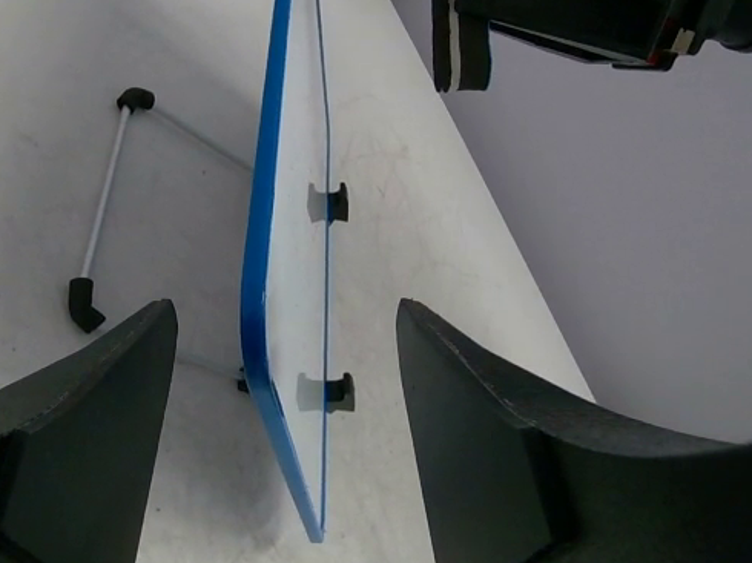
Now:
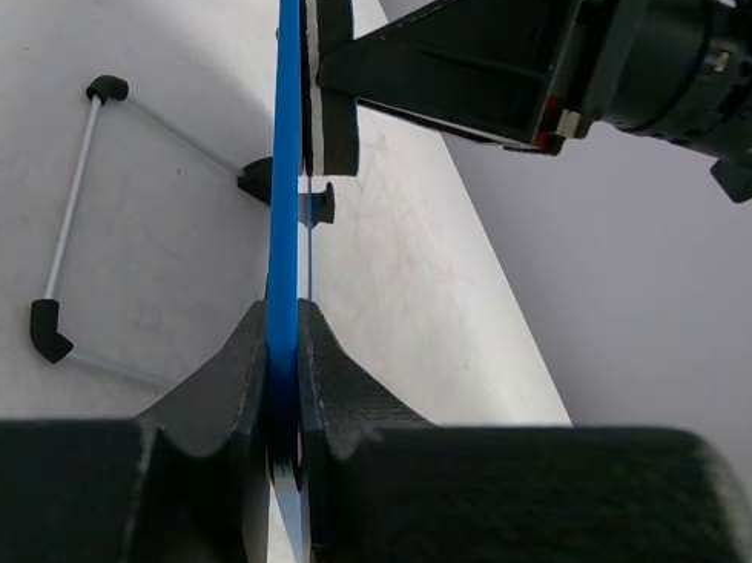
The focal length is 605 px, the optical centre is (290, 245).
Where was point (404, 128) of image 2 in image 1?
[428, 138]
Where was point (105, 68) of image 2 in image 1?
[134, 81]
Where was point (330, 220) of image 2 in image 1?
[345, 219]
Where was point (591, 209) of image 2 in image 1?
[620, 214]
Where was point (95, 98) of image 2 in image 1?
[125, 108]
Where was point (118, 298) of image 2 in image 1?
[147, 278]
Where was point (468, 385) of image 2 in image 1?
hidden
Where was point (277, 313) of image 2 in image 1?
moved
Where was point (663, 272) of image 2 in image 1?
[697, 275]
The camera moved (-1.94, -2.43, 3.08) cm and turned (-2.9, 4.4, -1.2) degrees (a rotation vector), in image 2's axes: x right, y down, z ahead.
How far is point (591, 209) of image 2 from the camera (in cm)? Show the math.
In image 1: (620, 214)
Lens distortion: small
Without the rotation = (620, 214) rotated by (2.9, -4.4, 1.2) degrees = (564, 191)
Disparity in x = 564 - 591 = -27 px
Pixels from centre = 564 - 290 = 274 px
Depth = (focal length * move right - pixels from centre * move ahead) / disparity = (605 * (-1.94) - 274 * 3.08) / (-27) = (-1173.7 - 843.92) / (-27) = -2017.62 / (-27) = 74.7 cm
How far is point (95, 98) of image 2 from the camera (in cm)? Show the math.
In image 1: (125, 108)
Lens distortion: small
Without the rotation = (125, 108) rotated by (2.9, -4.4, 1.2) degrees = (75, 68)
Disparity in y = 68 - 98 = -30 px
Pixels from centre = 68 - 245 = -177 px
Depth = (focal length * move down - pixels from centre * move ahead) / disparity = (605 * (-2.43) - (-177) * 3.08) / (-30) = (-1470.15 - (-545.16)) / (-30) = -924.99 / (-30) = 30.8 cm
